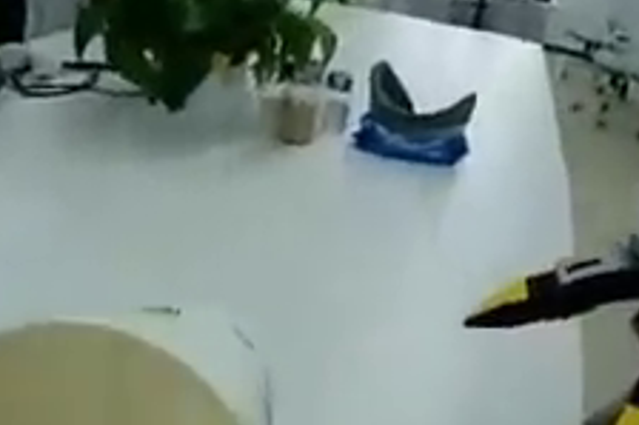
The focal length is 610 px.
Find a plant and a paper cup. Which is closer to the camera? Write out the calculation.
Plant: at (186, 4), depth ~ 77.2 cm
Paper cup: at (67, 409), depth ~ 10.8 cm
Depths: 10.8 < 77.2
Closer: paper cup
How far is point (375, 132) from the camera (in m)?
0.90
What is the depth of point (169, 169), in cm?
80.2
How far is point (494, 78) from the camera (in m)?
1.38
